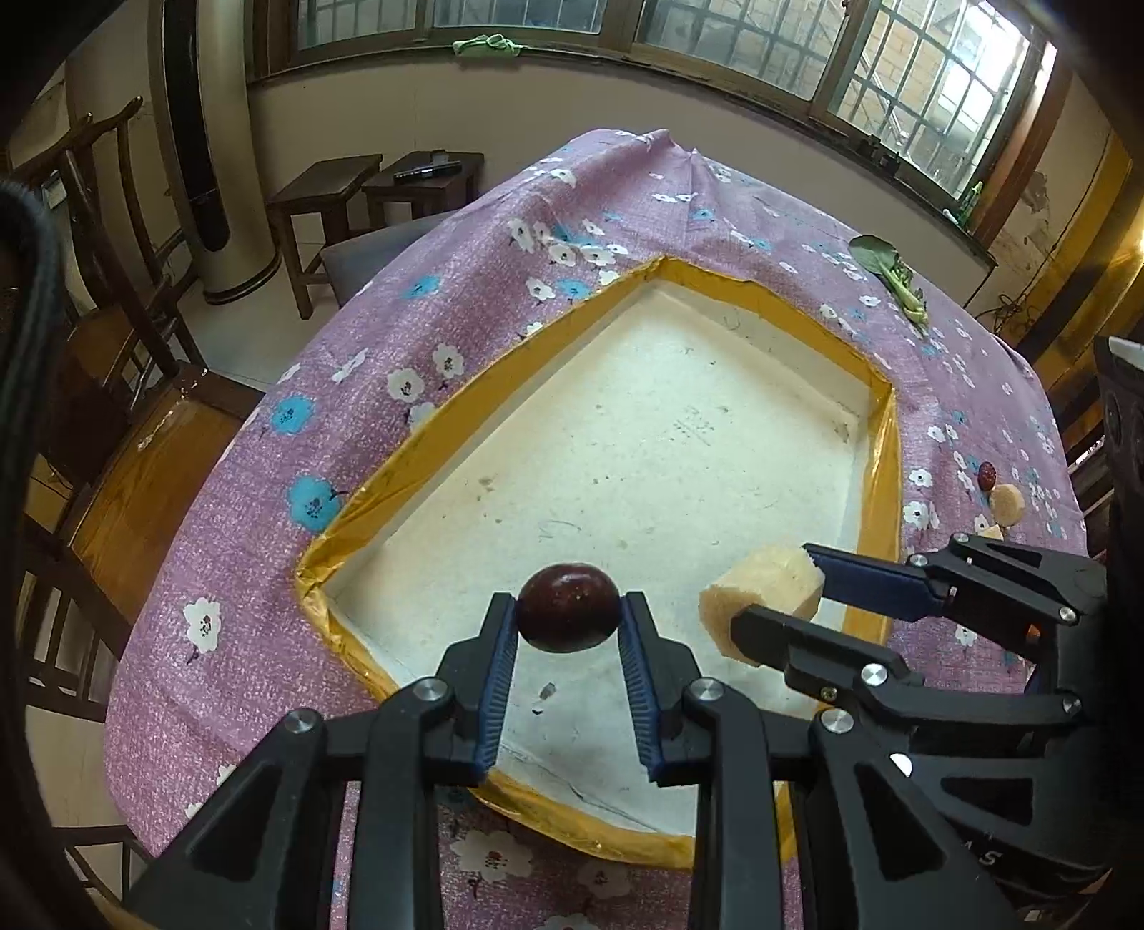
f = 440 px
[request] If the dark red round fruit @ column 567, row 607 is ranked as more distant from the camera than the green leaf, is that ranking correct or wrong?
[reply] wrong
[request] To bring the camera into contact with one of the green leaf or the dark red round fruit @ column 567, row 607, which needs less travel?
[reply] the dark red round fruit
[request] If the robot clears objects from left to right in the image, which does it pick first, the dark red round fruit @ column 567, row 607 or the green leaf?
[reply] the dark red round fruit
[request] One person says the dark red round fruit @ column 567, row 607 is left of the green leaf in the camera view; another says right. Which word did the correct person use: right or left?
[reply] left
